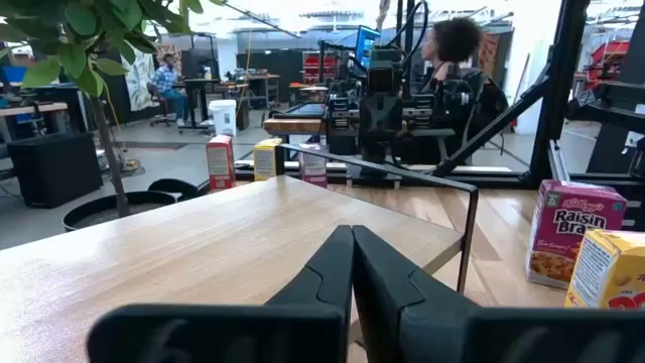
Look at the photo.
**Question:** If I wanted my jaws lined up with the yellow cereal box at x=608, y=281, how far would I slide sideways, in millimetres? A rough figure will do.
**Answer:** 208 mm to the right.

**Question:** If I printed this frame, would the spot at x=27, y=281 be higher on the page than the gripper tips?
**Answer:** No.

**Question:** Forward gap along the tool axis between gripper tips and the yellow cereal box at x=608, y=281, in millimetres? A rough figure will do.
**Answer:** Roughly 113 mm.

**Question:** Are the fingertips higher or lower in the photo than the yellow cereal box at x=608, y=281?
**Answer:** Higher.

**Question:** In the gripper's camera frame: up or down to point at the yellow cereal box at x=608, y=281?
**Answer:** Down.

